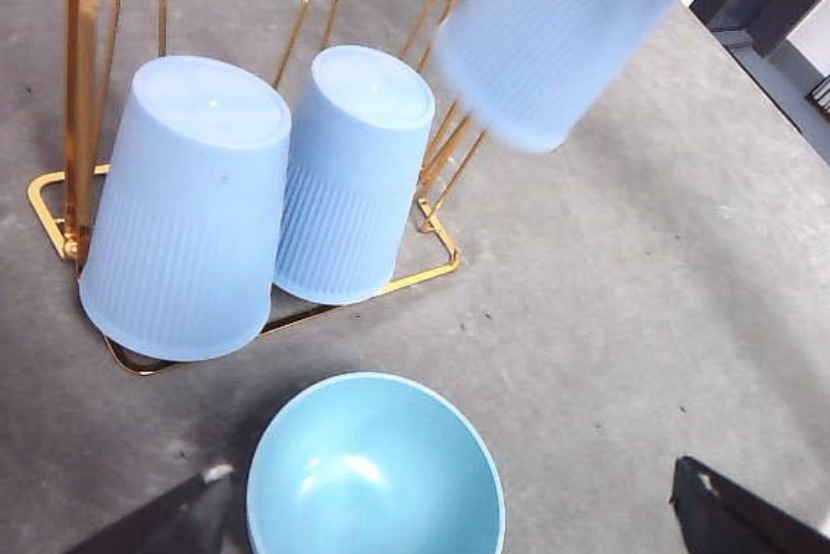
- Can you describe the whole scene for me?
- Three light blue ribbed cups hang upside down on or around a gold-coloured wire rack standing on a grey surface. A shiny, empty-looking bowl sits in front of the rack, partly cut off by the bottom edge of the photo. Dark gripper fingers poke in from the lower left and lower right.
- Tell me how to nudge the arm so it's aiming right at the bowl located at (376,504). Answer in mm.
- I'd say 40 mm to the left and 136 mm down.
- Robot, how far forward along the gripper's pointing direction is the bowl located at (376,504) from your fingertips in mm?
- Around 181 mm to go.
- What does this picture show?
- It shows a close view of upside-down cups at a metal wire rack, with a round bowl nearby and a gripper's fingers at the lower edges.
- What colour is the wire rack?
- Gold
